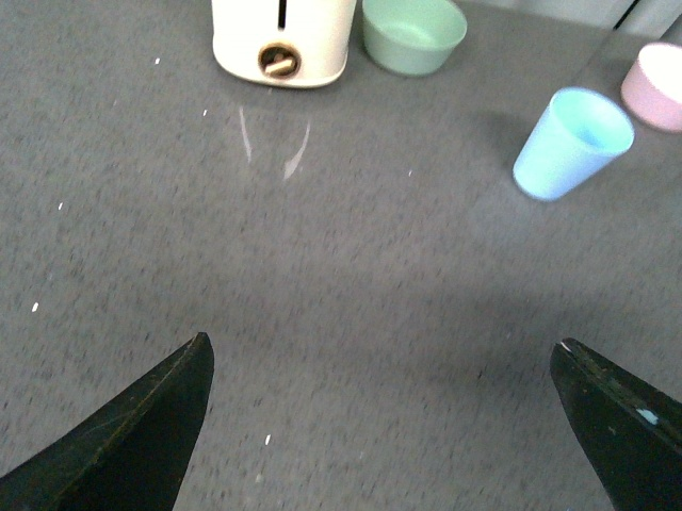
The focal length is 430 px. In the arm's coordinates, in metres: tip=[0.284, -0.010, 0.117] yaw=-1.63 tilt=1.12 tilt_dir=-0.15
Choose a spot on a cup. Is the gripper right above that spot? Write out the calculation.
Cup: at (583, 130)
Where the gripper would land: (287, 468)
Offset right in the picture ~ 0.244 m
Offset up in the picture ~ 0.287 m
Picture right, in the arm's axes = (cos(yaw), sin(yaw)) = (cos(-1.63), sin(-1.63)) = (-0.059, -0.998)
Picture up, in the arm's axes = (-sin(yaw), cos(yaw)) = (0.998, -0.059)
Move = offset right * picture right + offset up * picture up = 0.244 * (-0.059, -0.998) + 0.287 * (0.998, -0.059) = (0.272, -0.260) m
Target = tip + move = (0.284, -0.010) + (0.272, -0.260) = (0.556, -0.270) m
Length of the move = sqrt(0.272**2 + (-0.260)**2) = 0.376 m
Lined up (within 0.02 m)? 0.376 >= 0.02, so no
